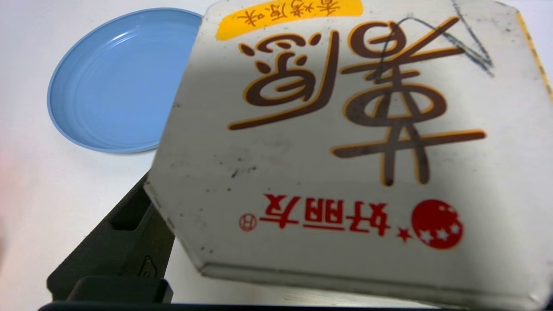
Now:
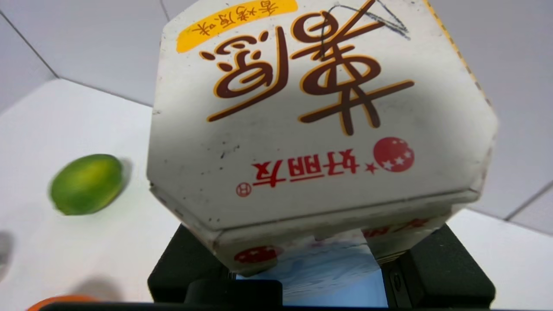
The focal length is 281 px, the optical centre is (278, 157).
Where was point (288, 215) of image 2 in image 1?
moved
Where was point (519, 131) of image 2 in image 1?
out of view
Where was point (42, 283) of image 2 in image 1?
out of view
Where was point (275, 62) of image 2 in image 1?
moved
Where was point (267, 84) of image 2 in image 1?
moved
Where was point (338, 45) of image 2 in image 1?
moved
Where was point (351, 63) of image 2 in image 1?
moved
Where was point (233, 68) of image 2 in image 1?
moved
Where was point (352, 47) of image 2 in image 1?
moved
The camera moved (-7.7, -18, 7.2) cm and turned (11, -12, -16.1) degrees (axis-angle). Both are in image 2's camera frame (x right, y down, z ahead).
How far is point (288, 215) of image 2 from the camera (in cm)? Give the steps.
Match in image 1: it moved, so can't triangulate
Depth by eye ≈ 4.8 cm
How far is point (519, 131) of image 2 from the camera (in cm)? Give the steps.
Match in image 1: out of view, so can't triangulate
Depth by eye ≈ 22.0 cm
